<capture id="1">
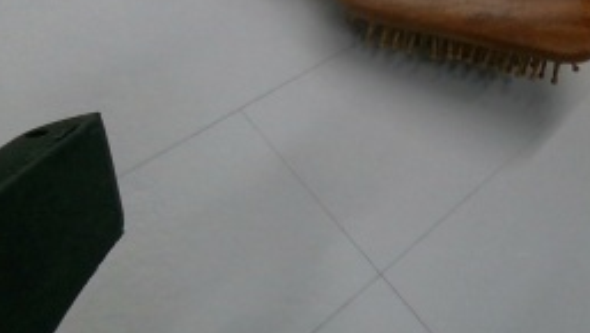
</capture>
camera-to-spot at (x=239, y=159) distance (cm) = 21.0
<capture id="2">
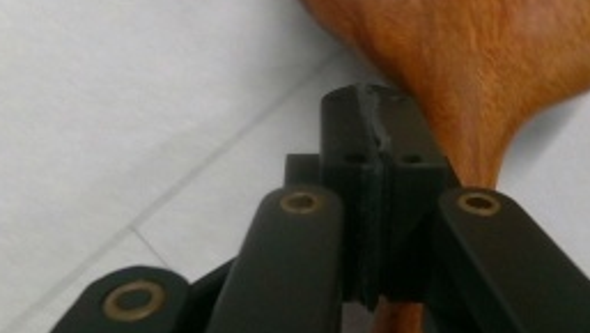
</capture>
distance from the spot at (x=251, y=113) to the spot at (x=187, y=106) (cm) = 1.5
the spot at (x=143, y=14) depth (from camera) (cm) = 12.0
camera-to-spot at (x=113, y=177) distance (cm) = 11.3
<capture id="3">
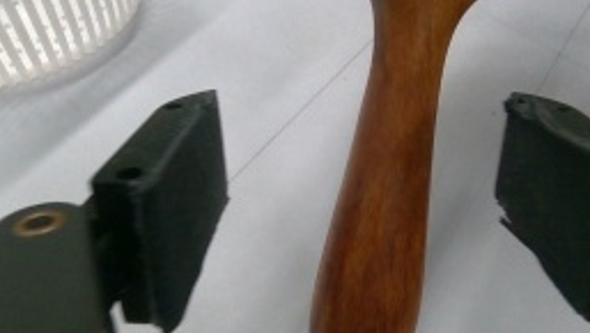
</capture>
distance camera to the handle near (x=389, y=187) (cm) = 10.9
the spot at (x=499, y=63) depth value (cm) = 28.1
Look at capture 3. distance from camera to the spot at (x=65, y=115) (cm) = 22.9
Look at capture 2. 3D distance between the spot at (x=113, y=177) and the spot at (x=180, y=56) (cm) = 3.2
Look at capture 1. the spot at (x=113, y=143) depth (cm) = 20.4
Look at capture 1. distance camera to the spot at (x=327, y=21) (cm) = 25.3
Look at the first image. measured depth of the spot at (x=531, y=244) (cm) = 21.2
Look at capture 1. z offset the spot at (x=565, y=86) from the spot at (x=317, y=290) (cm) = 6.9
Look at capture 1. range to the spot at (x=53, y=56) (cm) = 21.9
